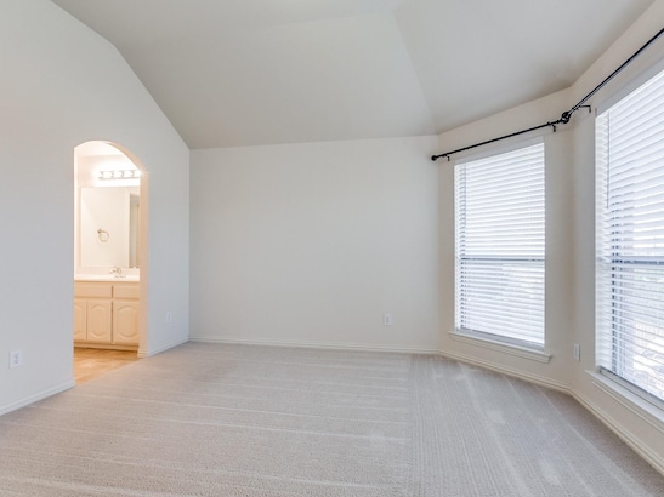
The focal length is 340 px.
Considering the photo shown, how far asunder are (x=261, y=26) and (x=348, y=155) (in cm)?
154

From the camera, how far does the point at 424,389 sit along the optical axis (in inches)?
108

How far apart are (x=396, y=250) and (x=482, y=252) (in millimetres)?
928

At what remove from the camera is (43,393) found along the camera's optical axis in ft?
8.95

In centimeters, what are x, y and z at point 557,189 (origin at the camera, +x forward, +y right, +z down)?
(267, 182, -47)

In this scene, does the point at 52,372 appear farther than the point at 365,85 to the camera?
No

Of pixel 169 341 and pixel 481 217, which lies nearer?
pixel 481 217

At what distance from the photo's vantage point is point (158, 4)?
9.11ft

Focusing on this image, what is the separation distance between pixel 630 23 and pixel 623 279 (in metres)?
1.55

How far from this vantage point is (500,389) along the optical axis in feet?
8.90

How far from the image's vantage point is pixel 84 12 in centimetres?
291

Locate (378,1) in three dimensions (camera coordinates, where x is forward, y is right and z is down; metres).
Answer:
(2.60, 0.36, -1.88)

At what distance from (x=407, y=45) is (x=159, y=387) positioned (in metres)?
3.52

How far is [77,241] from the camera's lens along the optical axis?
4.76m

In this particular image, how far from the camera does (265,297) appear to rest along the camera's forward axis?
4.26 meters

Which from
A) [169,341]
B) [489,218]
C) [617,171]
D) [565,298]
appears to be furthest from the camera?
[169,341]

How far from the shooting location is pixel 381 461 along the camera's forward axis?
1814 mm

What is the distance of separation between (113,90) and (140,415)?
2.89 m

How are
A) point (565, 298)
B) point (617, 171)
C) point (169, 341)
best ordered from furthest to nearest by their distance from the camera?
1. point (169, 341)
2. point (565, 298)
3. point (617, 171)

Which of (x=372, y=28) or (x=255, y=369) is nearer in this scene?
(x=372, y=28)

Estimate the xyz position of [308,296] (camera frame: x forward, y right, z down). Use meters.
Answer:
(4.12, -0.26, 0.57)

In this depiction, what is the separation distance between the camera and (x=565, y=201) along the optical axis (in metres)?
2.62

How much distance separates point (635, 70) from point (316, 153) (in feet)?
9.63
